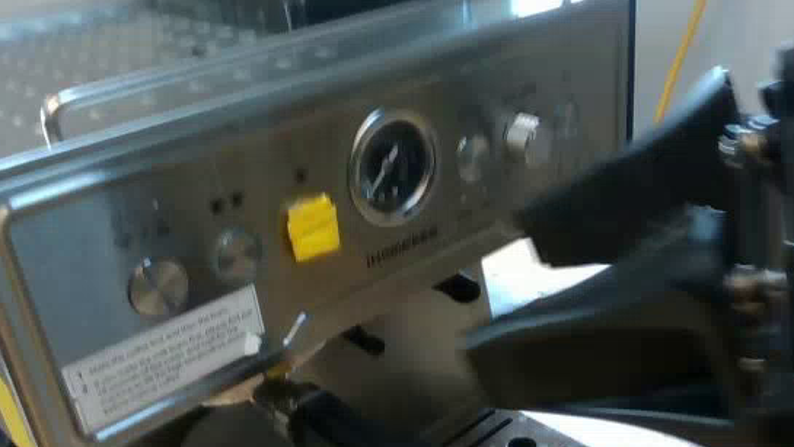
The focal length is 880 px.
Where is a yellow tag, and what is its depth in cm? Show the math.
Position in the image: (313, 216)
Edge pixels: (305, 200), (322, 255)
Size in the image = √((322 - 305)² + (255 - 200)²) = 58 px
Real size ≈ 2.1 cm
Distance = focal length × real size / size in the image = 880 × 2.1 / 58 = 31.9 cm
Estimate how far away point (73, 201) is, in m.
0.26
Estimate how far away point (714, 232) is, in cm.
19.7
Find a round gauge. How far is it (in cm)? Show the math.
Position in the image: (394, 149)
Edge pixels: (389, 225), (395, 113)
Size in the image = √((395 - 389)² + (225 - 113)²) = 112 px
Real size ≈ 4.4 cm
Distance = focal length × real size / size in the image = 880 × 4.4 / 112 = 34.6 cm
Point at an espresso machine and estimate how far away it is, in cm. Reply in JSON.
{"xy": [261, 168], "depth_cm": 30.4}
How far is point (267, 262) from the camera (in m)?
0.32
